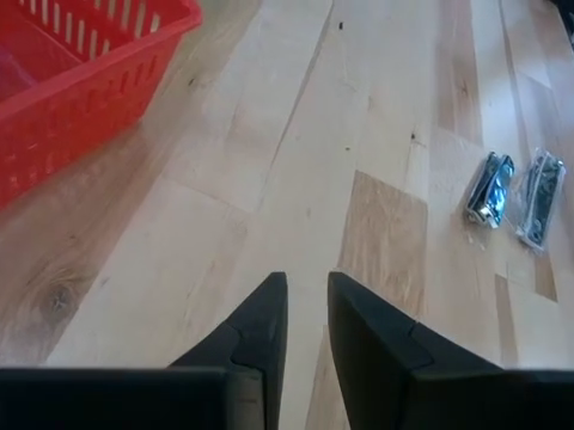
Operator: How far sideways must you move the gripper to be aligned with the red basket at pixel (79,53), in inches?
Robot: left 3.9
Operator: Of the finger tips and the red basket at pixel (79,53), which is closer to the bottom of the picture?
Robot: the finger tips
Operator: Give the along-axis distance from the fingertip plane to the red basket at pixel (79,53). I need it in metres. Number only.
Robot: 0.092
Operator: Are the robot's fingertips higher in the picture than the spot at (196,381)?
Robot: yes
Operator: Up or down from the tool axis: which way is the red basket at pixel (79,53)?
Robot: up
